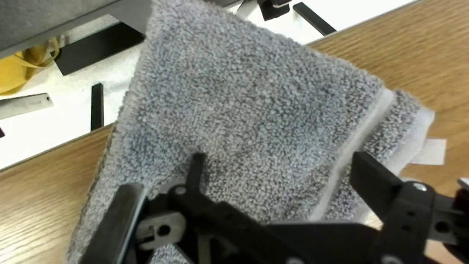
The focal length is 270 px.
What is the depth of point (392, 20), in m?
0.172
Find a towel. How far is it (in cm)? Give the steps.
Location: (238, 96)
Endpoints: (114, 124), (356, 208)
Span in the image = sqrt((356 - 114)^2 + (208 - 124)^2) = 256 px
True span: about 15.2 cm
Depth = focal length * true span / span in the image = 270 * 15.2 / 256 = 16.0 cm
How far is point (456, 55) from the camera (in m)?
0.184
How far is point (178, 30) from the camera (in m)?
0.144
